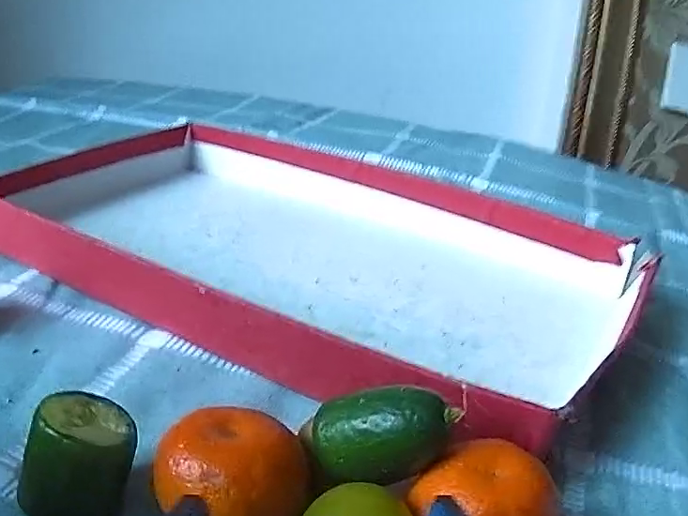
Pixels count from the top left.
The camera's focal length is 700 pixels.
The cut green stub is the target. Which way does the green oval fruit near 384,434 have to move in the image to reach it, right or left?
A. left B. right
-> A. left
Does the green oval fruit near 384,434 span more than 0.5 inches in width?
A. Yes B. No
-> A. Yes
